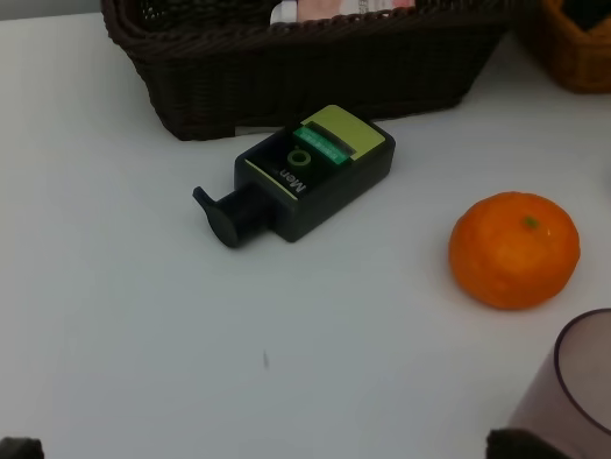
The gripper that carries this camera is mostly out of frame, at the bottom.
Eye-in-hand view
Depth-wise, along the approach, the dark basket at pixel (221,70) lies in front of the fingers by 15 inches.
